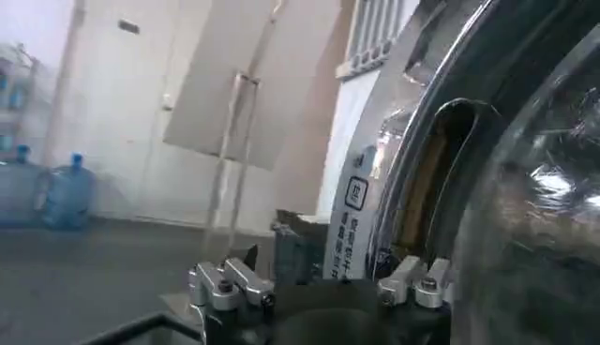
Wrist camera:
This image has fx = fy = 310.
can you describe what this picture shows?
it's a tilted, slightly blurry indoor view past a gripper, with a large shiny rounded object on the right and blue water jugs on the floor by a white wall on the left.

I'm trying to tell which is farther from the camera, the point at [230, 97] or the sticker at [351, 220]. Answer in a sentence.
The point at [230, 97] is further away.

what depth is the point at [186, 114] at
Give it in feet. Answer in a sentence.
I'd estimate 4.2 ft.

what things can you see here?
there are blue water jugs, a pale door or wall panel, a gripper, and a big shiny rounded object with a clear surface.

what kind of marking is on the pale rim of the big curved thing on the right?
it has a line of dark printed characters with a small outlined symbol.

